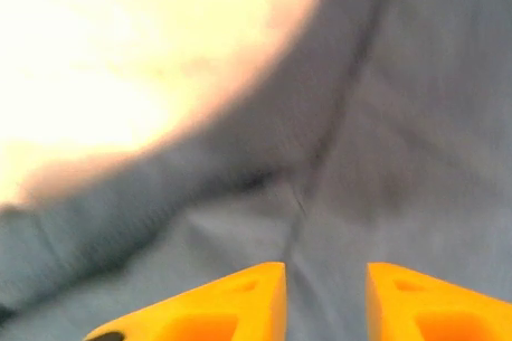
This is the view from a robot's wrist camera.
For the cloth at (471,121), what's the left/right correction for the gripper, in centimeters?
4.0 centimeters to the right.

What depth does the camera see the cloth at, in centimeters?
12.1 centimeters.

